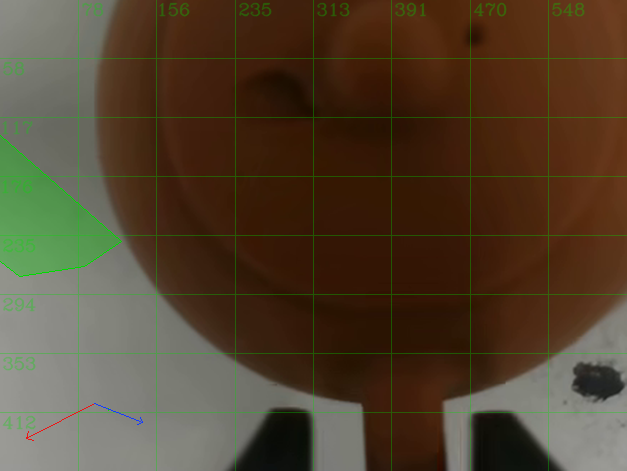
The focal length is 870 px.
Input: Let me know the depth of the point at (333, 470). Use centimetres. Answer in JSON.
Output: {"value_cm": 18.5}
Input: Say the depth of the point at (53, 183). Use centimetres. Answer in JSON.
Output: {"value_cm": 18.9}
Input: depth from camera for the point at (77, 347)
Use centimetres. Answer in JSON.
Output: {"value_cm": 19.2}
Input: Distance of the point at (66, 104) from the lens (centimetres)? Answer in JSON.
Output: {"value_cm": 18.7}
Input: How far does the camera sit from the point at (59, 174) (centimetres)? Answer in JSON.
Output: {"value_cm": 18.9}
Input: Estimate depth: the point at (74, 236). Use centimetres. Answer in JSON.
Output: {"value_cm": 19.0}
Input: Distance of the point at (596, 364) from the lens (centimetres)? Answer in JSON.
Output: {"value_cm": 17.3}
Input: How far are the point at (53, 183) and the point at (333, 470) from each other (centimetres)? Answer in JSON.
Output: {"value_cm": 8.5}
